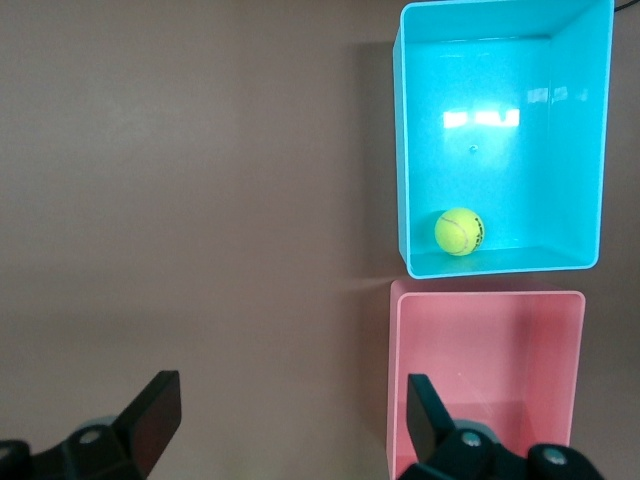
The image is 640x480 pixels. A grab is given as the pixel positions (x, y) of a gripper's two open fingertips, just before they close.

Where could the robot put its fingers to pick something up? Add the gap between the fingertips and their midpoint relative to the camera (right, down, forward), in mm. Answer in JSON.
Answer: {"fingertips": [[427, 224], [487, 229]], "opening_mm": 87, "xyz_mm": [191, -21, 546]}

